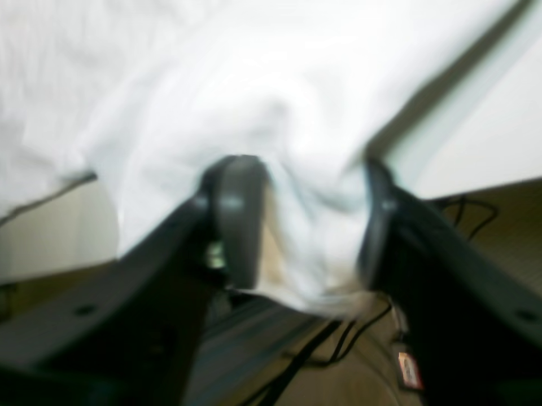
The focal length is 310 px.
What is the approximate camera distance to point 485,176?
81mm

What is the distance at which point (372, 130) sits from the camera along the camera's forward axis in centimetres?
9.0

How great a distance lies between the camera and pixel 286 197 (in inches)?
3.88

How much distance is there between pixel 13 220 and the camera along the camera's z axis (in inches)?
13.51

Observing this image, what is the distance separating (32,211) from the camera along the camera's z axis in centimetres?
31.2

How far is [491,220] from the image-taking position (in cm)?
67.2

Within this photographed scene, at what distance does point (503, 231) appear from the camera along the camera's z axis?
661mm

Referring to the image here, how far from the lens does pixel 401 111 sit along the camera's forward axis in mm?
88
